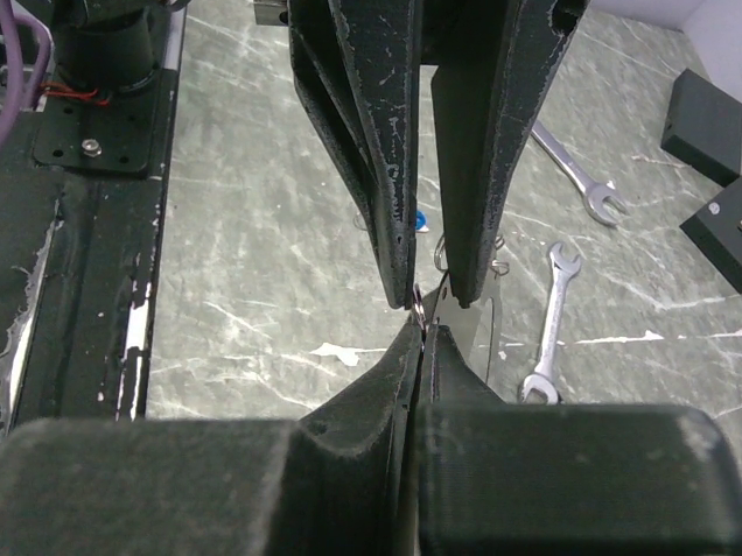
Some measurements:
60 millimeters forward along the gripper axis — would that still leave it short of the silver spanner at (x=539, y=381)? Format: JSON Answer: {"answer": true}
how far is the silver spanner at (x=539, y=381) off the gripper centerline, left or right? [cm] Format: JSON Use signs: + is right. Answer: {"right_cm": 8.0}
